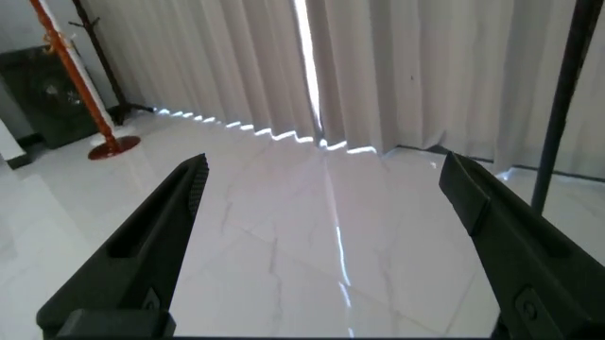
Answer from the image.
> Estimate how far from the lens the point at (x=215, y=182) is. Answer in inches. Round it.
approximately 64 inches
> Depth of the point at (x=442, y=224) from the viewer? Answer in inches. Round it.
approximately 44 inches
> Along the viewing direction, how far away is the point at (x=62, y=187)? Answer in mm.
approximately 1910 millimetres
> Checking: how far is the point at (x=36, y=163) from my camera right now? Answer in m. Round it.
approximately 2.39 metres
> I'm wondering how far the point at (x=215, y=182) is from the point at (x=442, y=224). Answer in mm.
approximately 1114 millimetres
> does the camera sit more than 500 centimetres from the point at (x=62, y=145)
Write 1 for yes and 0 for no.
0
